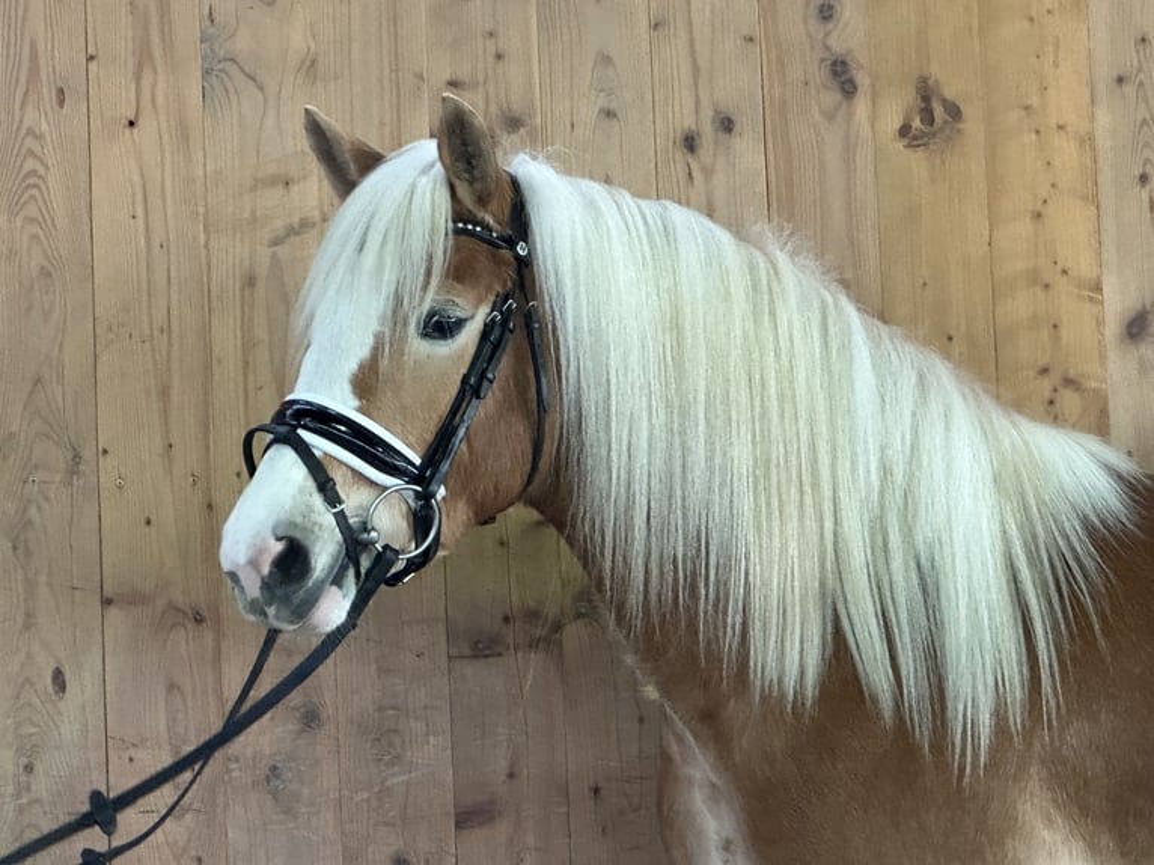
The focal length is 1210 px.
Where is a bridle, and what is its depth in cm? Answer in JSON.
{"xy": [392, 449], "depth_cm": 119.9}
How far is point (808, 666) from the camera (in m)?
1.243
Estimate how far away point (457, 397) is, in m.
1.230
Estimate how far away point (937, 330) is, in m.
1.784
